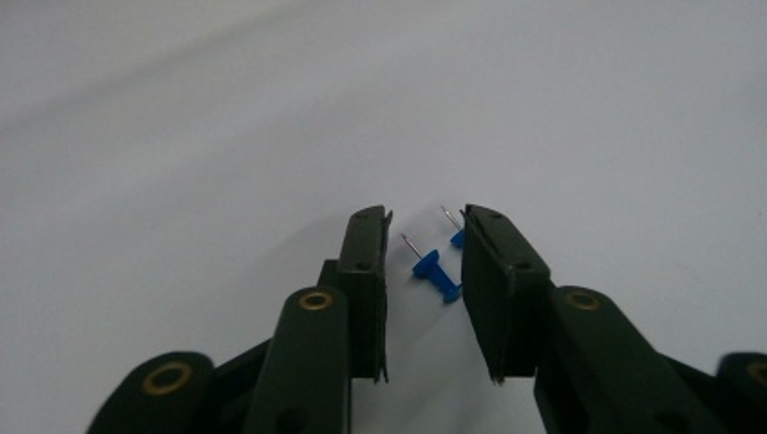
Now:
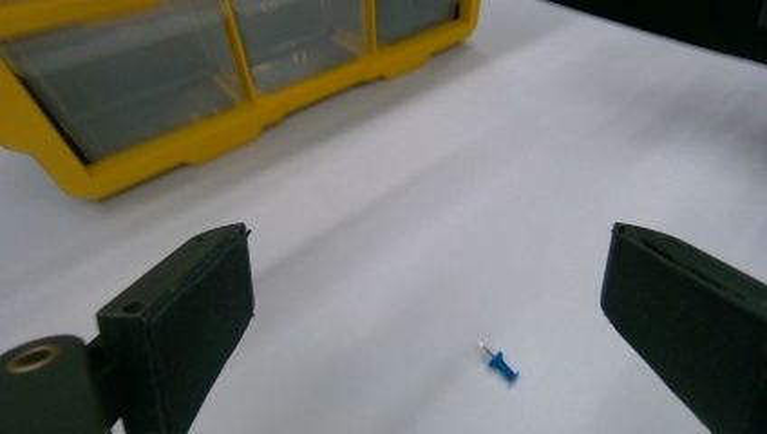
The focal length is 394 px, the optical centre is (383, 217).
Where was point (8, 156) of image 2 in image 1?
out of view
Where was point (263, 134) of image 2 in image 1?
out of view
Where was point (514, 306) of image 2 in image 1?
[508, 163]
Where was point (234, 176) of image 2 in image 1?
out of view
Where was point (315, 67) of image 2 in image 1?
out of view
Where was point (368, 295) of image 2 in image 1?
[282, 126]
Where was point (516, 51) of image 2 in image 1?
out of view
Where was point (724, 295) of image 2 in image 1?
on the gripper
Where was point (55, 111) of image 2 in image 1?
out of view
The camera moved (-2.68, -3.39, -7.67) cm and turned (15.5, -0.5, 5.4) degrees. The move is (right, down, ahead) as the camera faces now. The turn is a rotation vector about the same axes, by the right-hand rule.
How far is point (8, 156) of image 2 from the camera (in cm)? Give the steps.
Match in image 1: out of view, so can't triangulate
Estimated depth ≈ 30.2 cm
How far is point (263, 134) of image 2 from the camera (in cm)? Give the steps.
Match in image 1: out of view, so can't triangulate
Estimated depth ≈ 31.8 cm
